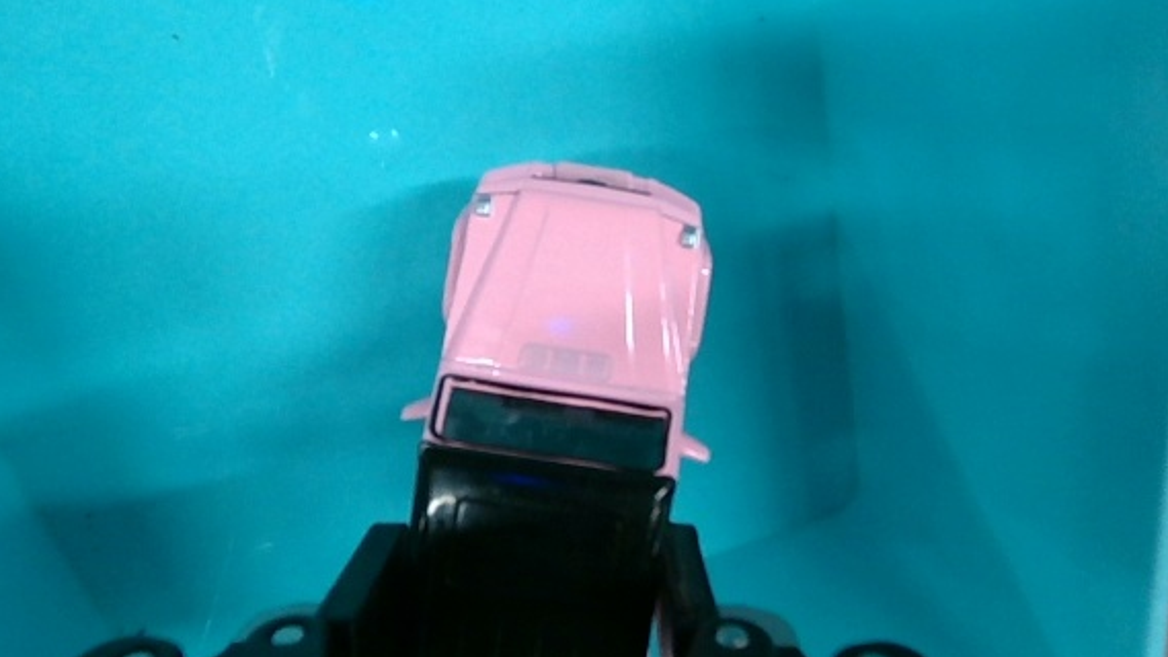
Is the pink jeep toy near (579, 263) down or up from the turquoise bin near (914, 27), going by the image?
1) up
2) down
2)
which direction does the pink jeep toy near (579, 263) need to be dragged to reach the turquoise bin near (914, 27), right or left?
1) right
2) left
1)
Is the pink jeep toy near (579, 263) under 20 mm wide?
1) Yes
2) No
2)
